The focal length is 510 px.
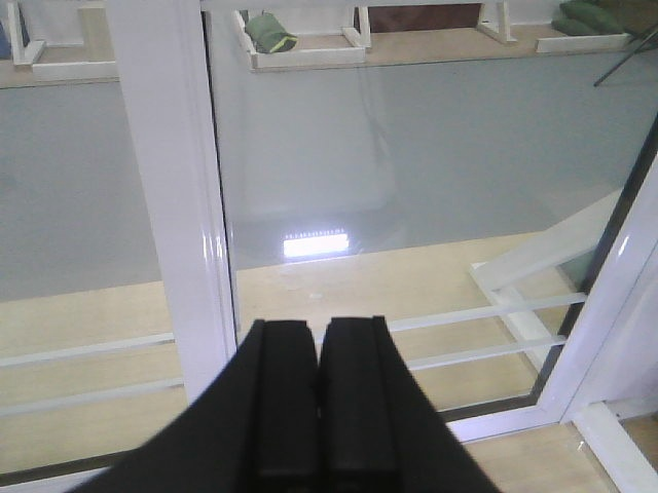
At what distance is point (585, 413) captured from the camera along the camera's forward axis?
1.03m

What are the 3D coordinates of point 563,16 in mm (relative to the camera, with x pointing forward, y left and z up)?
(543, -260, 220)

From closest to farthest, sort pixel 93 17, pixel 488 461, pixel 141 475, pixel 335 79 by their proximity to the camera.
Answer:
pixel 141 475, pixel 93 17, pixel 335 79, pixel 488 461

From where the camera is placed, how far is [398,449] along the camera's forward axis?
2.97 inches

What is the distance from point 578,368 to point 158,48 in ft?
2.96

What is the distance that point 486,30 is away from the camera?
53.1 centimetres

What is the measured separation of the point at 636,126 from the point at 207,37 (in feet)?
1.83

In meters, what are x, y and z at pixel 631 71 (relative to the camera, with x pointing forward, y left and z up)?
(0.613, -0.374, 0.183)

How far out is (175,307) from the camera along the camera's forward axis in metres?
0.64

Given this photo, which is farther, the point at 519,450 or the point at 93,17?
the point at 519,450

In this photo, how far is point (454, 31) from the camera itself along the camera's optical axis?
1.720 feet

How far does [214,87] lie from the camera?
0.50 m

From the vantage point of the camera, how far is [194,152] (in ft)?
1.70

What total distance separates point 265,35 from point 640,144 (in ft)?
1.73

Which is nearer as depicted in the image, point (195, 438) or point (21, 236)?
point (195, 438)

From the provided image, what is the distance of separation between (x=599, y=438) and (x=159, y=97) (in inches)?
39.93

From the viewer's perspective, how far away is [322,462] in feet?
0.25

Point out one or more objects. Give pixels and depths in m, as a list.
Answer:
- green bag (269, 31): 0.486 m
